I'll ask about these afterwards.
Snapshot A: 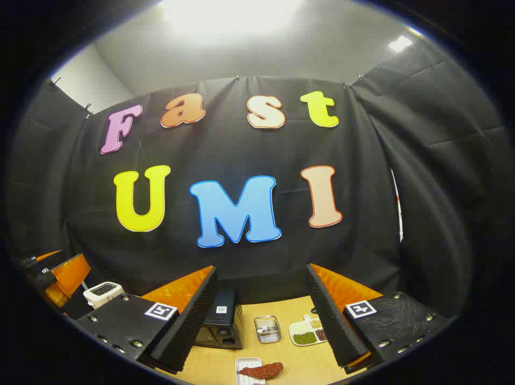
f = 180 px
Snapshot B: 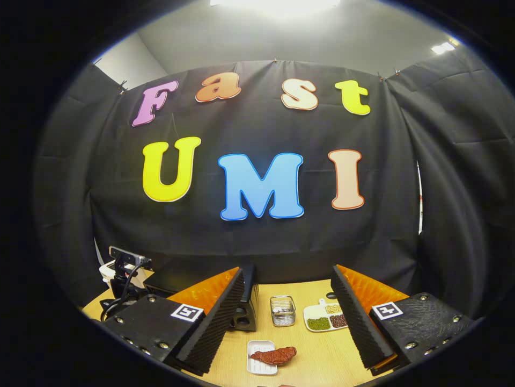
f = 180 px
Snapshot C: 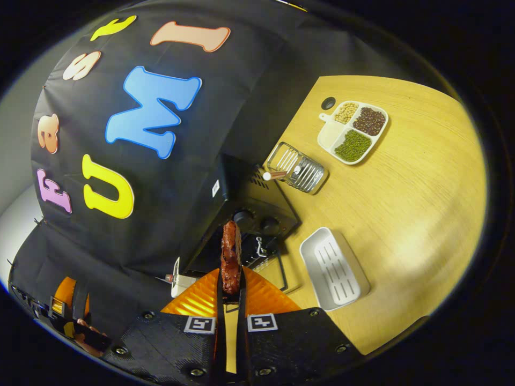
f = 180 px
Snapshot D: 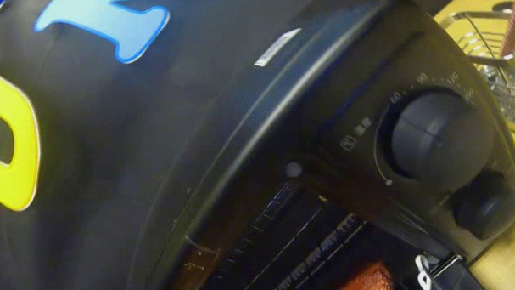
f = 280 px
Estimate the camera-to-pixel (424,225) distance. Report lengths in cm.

9.7 centimetres

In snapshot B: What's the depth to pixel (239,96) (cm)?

68.9 centimetres

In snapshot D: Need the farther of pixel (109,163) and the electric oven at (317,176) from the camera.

Pixel (109,163)

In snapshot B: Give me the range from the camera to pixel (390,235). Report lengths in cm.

62.6 centimetres

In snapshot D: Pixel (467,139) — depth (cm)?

6.4 centimetres

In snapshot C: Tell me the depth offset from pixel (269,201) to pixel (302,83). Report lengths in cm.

13.2 centimetres

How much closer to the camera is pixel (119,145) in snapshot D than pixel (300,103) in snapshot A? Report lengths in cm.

40.1 centimetres

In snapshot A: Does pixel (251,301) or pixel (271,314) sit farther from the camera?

Pixel (251,301)

